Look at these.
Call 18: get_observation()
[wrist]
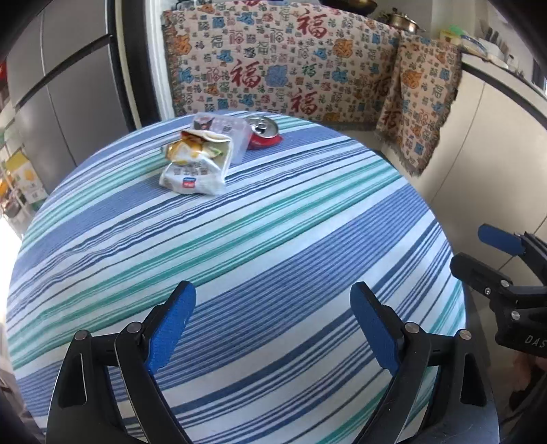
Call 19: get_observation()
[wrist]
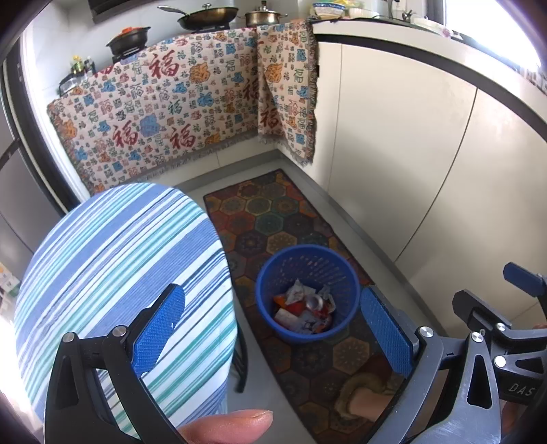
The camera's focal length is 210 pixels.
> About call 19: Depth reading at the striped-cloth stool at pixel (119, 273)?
27.1 cm
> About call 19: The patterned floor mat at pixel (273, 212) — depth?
95.2 cm
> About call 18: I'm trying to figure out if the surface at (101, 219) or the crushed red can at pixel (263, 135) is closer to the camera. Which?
the surface at (101, 219)
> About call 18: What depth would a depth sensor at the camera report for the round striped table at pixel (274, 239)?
18.3 cm
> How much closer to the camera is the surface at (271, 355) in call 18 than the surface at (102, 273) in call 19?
14.6 cm
